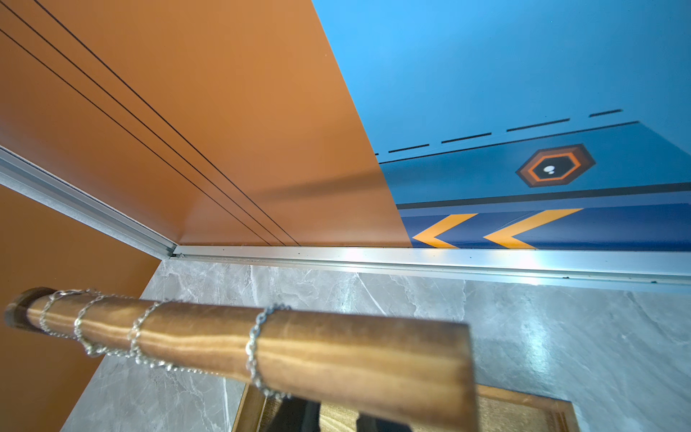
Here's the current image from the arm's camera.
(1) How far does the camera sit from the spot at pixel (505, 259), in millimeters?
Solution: 285
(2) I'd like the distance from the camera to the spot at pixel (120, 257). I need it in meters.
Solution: 0.55
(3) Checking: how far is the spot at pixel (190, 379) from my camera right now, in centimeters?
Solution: 37
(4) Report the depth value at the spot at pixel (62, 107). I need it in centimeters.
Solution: 28
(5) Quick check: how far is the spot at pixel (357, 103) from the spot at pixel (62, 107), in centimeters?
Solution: 35
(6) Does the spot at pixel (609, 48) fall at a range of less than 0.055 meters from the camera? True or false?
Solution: False
